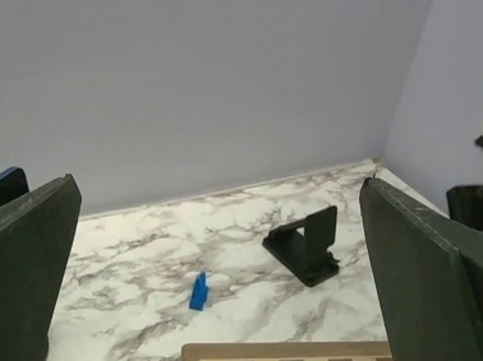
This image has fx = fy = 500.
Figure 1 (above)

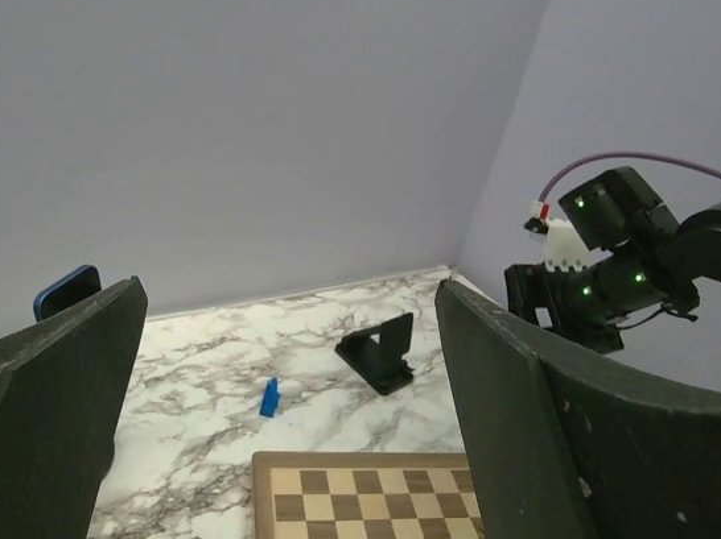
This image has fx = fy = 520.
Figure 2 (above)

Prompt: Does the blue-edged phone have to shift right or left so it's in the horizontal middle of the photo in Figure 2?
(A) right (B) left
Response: A

